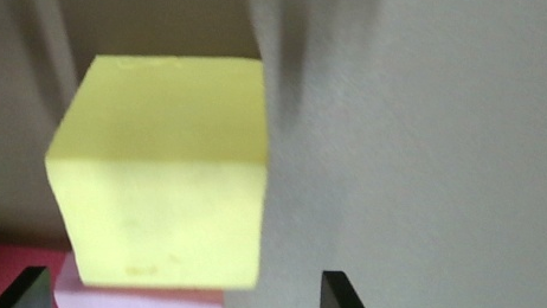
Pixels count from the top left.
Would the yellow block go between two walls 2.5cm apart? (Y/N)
N

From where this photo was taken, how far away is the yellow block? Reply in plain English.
Roughly 12.5cm from the viewpoint.

